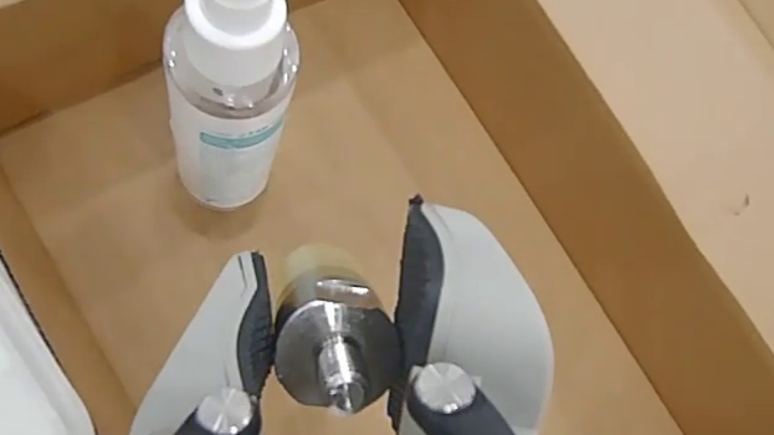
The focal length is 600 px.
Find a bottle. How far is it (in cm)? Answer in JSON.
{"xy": [230, 49], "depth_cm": 15.1}
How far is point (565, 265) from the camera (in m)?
0.283
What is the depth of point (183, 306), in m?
0.240
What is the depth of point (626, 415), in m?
0.272
